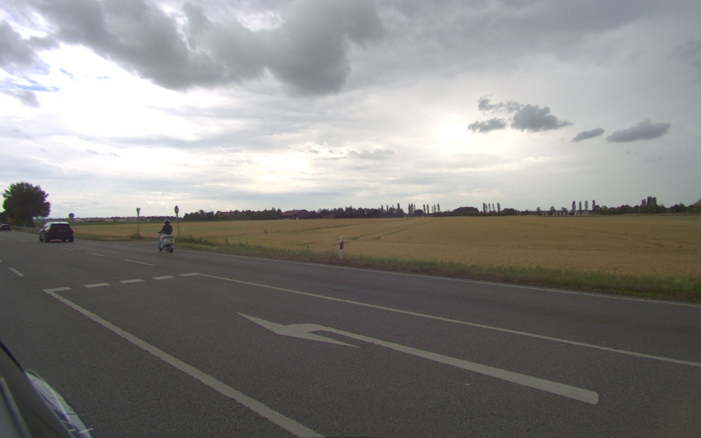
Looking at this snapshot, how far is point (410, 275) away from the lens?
10308 mm

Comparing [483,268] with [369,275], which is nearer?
[369,275]

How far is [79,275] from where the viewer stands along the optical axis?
10638 mm

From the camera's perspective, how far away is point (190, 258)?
631 inches

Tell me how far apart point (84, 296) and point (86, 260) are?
9.59 meters

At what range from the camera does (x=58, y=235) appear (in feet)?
92.8

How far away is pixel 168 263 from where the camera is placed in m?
13.8

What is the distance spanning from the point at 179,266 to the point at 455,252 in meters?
12.6

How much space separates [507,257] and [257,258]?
408 inches

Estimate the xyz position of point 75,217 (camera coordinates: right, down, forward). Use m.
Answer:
(-34.66, -0.06, 46.85)

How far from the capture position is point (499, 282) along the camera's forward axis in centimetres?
906

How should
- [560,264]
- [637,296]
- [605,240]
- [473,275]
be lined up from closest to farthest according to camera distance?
[637,296] → [473,275] → [560,264] → [605,240]

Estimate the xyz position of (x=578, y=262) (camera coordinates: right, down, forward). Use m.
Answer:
(8.10, 1.52, 12.68)

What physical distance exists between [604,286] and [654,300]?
1136 millimetres

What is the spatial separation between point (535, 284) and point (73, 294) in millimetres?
10333

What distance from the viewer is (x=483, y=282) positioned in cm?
910

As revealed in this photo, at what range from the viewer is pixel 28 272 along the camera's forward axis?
37.8 feet

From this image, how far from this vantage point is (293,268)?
1208cm

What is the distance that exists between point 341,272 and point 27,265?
11902 mm

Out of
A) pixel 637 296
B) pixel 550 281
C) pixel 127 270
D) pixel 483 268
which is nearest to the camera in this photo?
pixel 637 296

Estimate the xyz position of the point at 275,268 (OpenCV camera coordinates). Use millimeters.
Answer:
(-2288, 1649, 12064)

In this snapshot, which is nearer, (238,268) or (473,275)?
(473,275)

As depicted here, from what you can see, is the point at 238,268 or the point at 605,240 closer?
the point at 238,268
